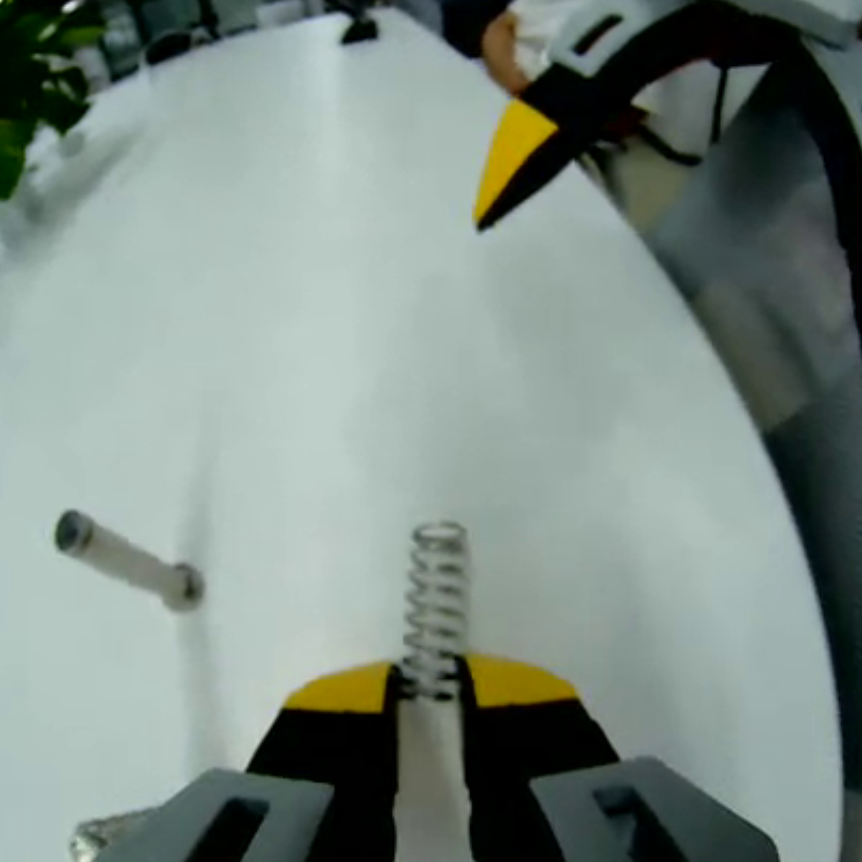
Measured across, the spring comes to 1.7 cm.
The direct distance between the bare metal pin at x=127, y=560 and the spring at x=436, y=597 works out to 8.7 cm.
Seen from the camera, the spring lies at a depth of 12.6 cm.
